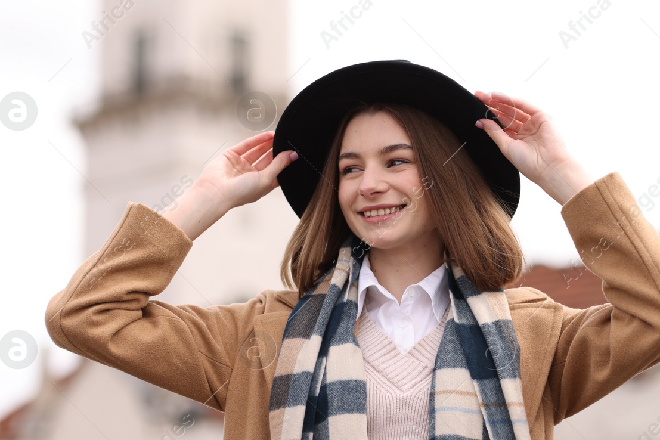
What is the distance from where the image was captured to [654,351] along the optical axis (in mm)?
2196

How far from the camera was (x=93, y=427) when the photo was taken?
769 inches

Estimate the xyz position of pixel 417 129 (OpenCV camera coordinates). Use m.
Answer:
(0.23, -0.24, 2.60)

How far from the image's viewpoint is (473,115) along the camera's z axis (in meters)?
2.62

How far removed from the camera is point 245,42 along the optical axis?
109 ft

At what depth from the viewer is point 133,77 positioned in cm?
3384

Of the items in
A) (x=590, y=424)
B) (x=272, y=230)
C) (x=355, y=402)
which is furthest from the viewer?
(x=272, y=230)

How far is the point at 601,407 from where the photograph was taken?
13.6 meters

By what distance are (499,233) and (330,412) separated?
2.16 feet

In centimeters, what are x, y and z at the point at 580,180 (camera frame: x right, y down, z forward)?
(60, -10, 235)

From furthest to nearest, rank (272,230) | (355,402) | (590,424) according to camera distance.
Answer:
(272,230)
(590,424)
(355,402)

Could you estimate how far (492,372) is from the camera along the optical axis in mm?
2340

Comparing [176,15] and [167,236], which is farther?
[176,15]

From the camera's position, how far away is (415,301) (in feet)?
8.51

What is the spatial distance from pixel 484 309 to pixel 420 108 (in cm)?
58

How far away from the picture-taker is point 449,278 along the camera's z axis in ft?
8.53

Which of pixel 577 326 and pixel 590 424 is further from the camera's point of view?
pixel 590 424

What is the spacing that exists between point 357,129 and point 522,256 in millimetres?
551

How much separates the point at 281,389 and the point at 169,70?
3136 centimetres

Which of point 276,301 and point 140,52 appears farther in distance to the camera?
point 140,52

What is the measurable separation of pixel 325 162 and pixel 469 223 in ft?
1.48

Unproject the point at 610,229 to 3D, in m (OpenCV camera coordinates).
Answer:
(0.64, 0.02, 2.24)

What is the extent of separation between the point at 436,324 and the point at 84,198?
107ft
